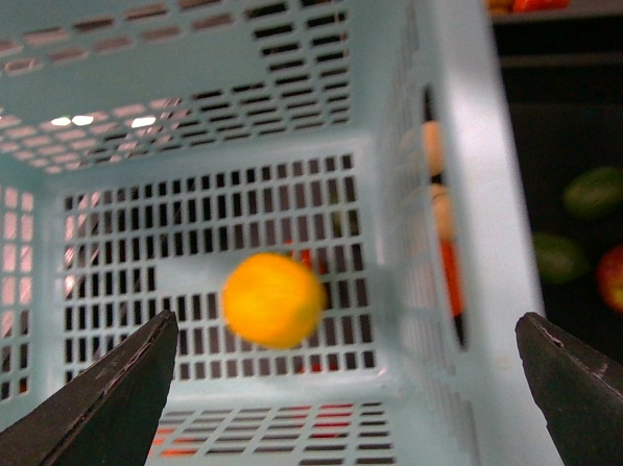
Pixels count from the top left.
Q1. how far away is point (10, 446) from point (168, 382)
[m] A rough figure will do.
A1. Around 0.04 m

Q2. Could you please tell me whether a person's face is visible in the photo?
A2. No, there is no person's face visible in the photo.

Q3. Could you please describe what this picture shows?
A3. A rounded fruit-like object lies in a pale slotted plastic basket between two dark gripper fingers, with other blurry produce-like items on a dark surface outside it.

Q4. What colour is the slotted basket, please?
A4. Pale grey-green

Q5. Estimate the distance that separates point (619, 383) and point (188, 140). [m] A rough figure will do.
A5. Around 0.33 m

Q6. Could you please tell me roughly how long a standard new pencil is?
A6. About 19 centimetres

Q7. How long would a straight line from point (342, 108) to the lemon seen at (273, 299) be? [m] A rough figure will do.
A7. Around 0.15 m

